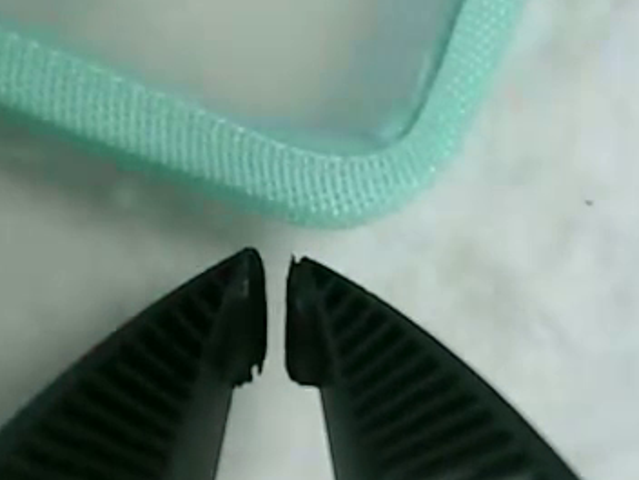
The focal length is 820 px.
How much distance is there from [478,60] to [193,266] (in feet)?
0.22

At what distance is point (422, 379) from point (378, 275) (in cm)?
5.8

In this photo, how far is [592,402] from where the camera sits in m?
0.17

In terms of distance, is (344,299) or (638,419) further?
(638,419)

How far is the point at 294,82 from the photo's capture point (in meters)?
0.17

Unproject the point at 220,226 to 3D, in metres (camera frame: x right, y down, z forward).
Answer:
(-0.020, -0.003, 0.162)

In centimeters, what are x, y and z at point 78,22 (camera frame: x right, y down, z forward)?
(-4.8, -4.3, 16.2)

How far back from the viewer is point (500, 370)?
16.8 cm

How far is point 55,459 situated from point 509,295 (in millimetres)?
101

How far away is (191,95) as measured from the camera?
0.541ft

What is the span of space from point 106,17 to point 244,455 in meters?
0.09

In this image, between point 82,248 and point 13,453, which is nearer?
point 13,453

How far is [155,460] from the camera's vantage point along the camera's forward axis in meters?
0.10

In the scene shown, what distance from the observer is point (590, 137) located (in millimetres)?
171

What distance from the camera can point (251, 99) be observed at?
0.548ft

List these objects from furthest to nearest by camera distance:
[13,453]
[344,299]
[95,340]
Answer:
1. [95,340]
2. [344,299]
3. [13,453]

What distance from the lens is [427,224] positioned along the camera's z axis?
16.7 cm

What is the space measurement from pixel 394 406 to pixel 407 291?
6.3cm

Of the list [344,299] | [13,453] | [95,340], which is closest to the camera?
[13,453]

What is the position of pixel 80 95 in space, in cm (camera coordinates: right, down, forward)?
(-3.9, -2.4, 13.5)

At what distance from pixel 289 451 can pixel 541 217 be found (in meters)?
0.07

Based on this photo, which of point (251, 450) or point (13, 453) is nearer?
point (13, 453)

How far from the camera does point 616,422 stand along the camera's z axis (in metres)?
0.17
